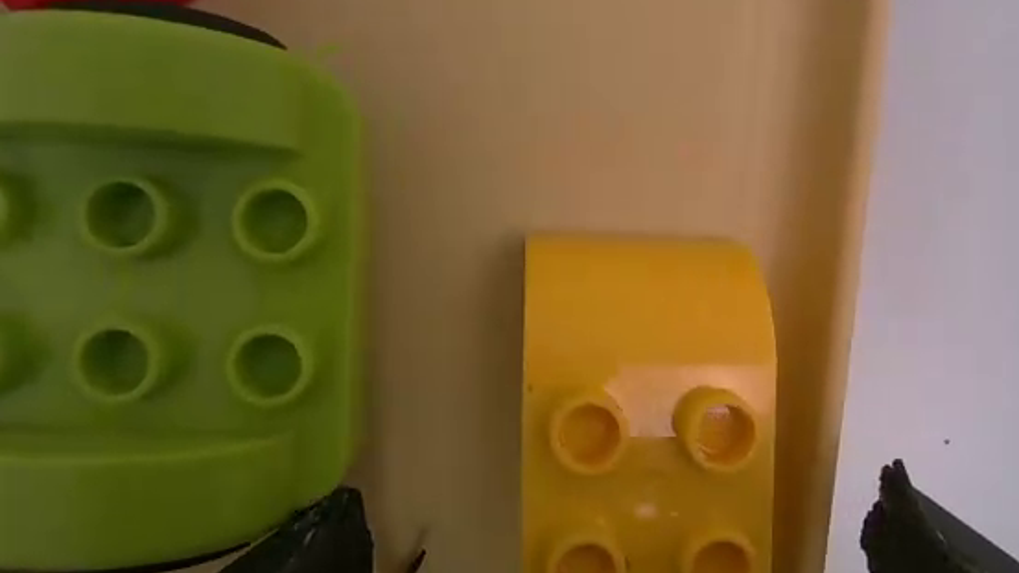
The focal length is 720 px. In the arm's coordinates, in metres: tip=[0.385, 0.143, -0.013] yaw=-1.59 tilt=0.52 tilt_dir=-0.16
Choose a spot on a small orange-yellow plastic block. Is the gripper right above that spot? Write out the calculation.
Small orange-yellow plastic block: at (649, 332)
Spot straight below the gripper: (609, 527)
Error right in the image ≈ 0.004 m
Error up in the image ≈ 0.026 m
Image right, in the arm's axes = (cos(yaw), sin(yaw)) = (cos(-1.59), sin(-1.59)) = (-0.019, -1.000)
Image up, in the arm's axes = (-sin(yaw), cos(yaw)) = (1.000, -0.019)
Move = error right × image right + error up × image up = 0.004 × (-0.019, -1.000) + 0.026 × (1.000, -0.019) = (0.026, -0.004) m
Target = tip + move = (0.385, 0.143) + (0.026, -0.004) = (0.411, 0.139) m
Distance to move = √(0.026² + (-0.004)²) = 0.026 m
Lined up (within 0.02 m)? 0.026 ≥ 0.02, so no
